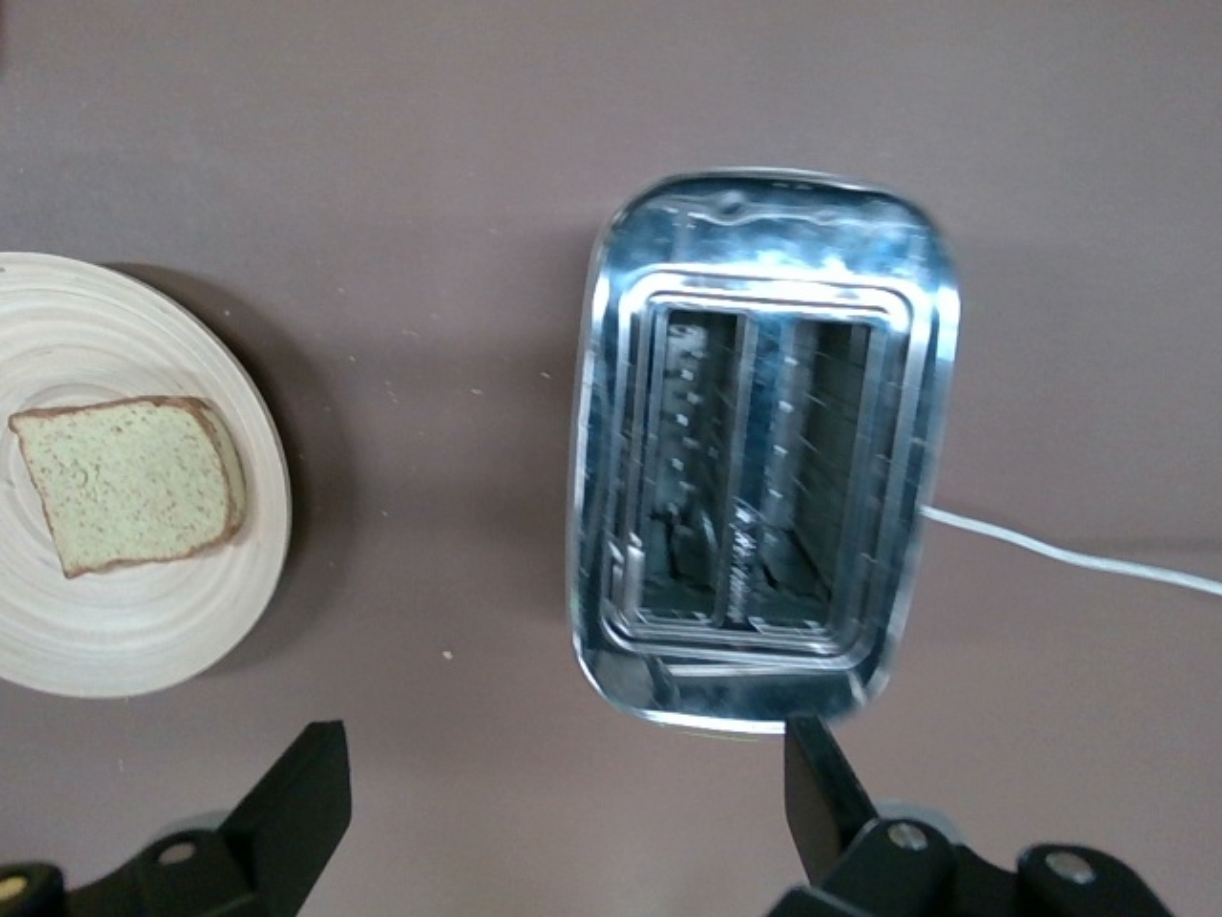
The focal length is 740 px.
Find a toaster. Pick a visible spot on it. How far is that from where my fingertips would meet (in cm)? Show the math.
Where the fingertips would meet: at (567, 730), depth ≈ 16.4 cm
Toaster: at (764, 438), depth ≈ 32.3 cm
Ahead = object depth - fingertip depth = 32.3 - 16.4 = 15.9 cm
Right of the fingertips ≈ 7.6 cm
Down from the fingertips ≈ -7.0 cm
Total distance = √(ahead² + right² + down²) = √(15.9² + 7.6² + (-7.0)²) = 19.0 cm
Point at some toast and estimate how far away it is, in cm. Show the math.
Pixel: (125, 482)
Edge pixels: (118, 400), (146, 562)
Span in pixels = √((146 - 118)² + (562 - 400)²) = 164 px
Real span ≈ 11.6 cm
Depth = focal length · real span / span in pixels = 740 · 11.6 / 164 = 52.3 cm
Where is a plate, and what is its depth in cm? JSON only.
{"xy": [117, 612], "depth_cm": 53.1}
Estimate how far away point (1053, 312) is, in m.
0.467
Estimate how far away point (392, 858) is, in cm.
58.4
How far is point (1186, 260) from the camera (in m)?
0.456
